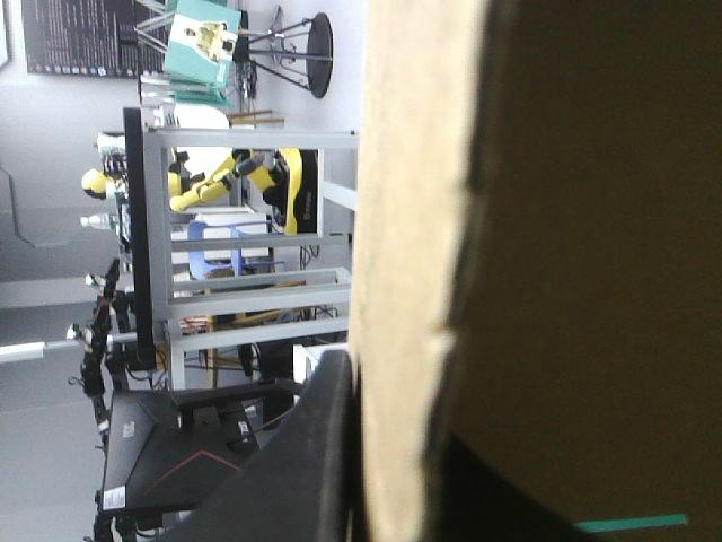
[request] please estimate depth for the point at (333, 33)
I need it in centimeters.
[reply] 297.1 centimeters
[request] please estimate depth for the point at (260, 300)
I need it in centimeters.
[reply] 197.5 centimeters
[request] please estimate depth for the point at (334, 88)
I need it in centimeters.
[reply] 301.6 centimeters
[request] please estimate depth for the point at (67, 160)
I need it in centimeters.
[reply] 491.1 centimeters
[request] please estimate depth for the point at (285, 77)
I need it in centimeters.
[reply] 362.9 centimeters
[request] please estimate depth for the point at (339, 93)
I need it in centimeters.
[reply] 295.3 centimeters
